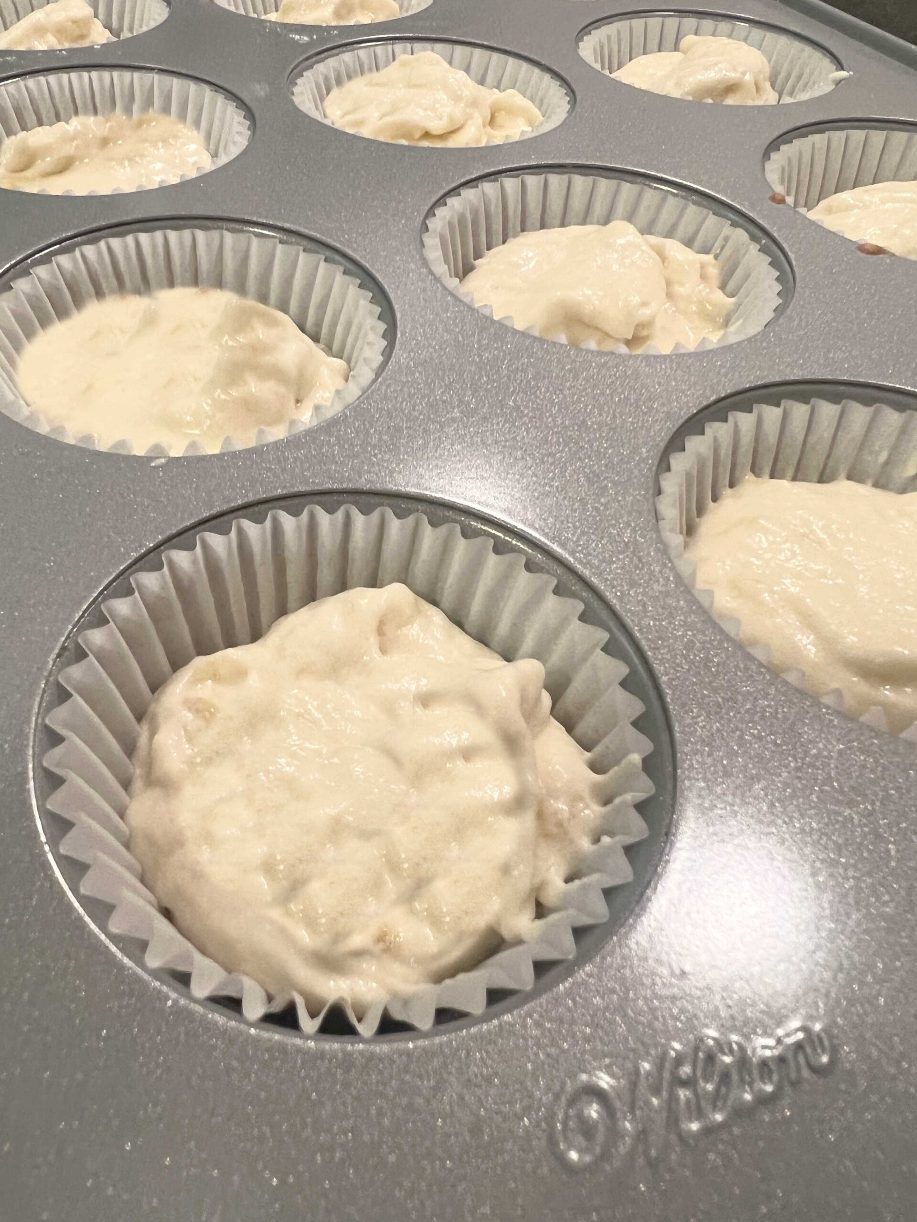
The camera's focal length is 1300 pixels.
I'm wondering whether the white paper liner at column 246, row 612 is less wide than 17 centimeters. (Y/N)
Y
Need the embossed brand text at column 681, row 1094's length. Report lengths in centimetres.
2.7 centimeters
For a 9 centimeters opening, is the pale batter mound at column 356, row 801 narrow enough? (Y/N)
Y
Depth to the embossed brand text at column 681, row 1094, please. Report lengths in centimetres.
11.8 centimeters
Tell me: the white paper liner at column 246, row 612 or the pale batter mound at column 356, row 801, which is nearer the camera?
the pale batter mound
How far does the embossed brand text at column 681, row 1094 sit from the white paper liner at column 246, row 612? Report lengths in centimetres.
8.3 centimeters
